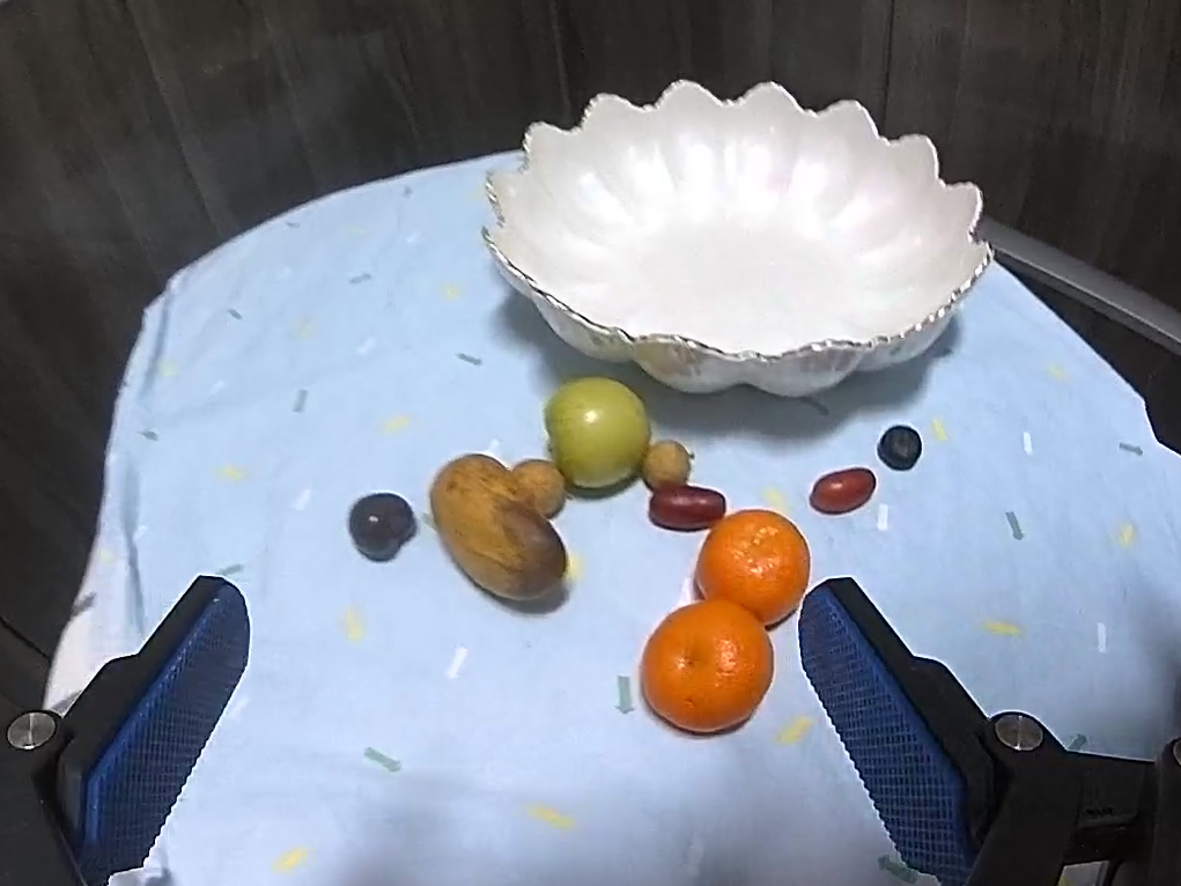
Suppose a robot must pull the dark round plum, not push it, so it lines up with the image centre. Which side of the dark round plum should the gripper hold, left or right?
right

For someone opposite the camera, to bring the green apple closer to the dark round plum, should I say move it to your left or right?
right

